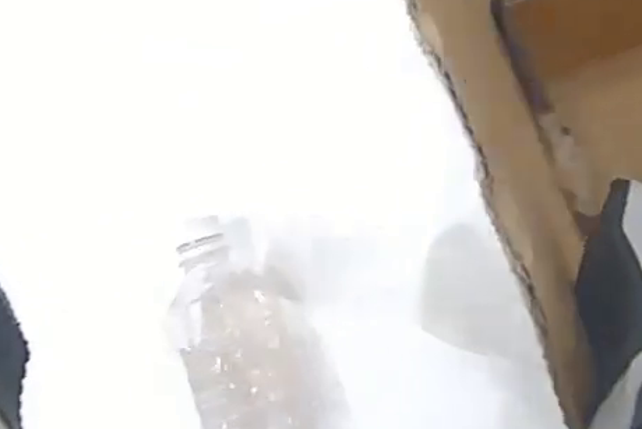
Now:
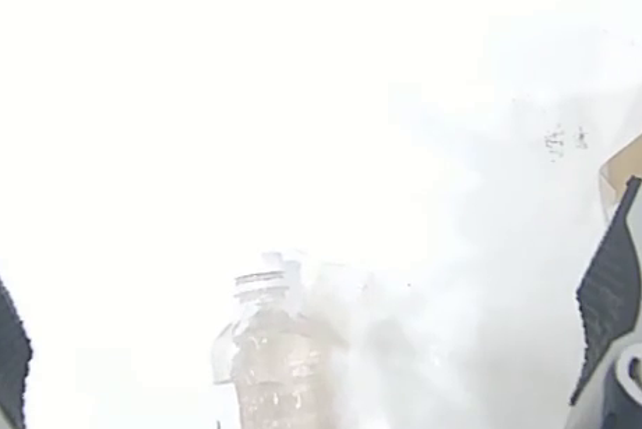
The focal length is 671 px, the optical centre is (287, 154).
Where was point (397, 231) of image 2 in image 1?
[331, 169]
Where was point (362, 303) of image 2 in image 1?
[310, 248]
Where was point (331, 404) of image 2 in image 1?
[298, 351]
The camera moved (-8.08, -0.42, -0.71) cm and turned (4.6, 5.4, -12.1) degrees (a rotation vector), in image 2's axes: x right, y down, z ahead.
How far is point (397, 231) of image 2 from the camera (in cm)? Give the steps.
Match in image 1: (331, 169)
Lens distortion: small
With the camera's turn undone = (331, 169) rotated by (-4.6, -5.4, 12.1) degrees = (258, 225)
Disparity in x = 258 - 397 = -139 px
Pixels from centre = 258 - 287 = -29 px
Depth = (focal length × move right - pixels from centre × move ahead) / disparity = (671 × (-8.08) - (-29) × (-0.71)) / (-139) = (-5421.68 - 20.59) / (-139) = -5442.27 / (-139) = 39.2 cm
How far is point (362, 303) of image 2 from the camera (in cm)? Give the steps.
Match in image 1: (310, 248)
Lens distortion: small
With the camera's turn undone = (310, 248) rotated by (-4.6, -5.4, 12.1) degrees = (221, 300)
Disparity in x = 221 - 362 = -141 px
Pixels from centre = 221 - 287 = -66 px
Depth = (focal length × move right - pixels from centre × move ahead) / disparity = (671 × (-8.08) - (-66) × (-0.71)) / (-141) = (-5421.68 - 46.86) / (-141) = -5468.54 / (-141) = 38.8 cm
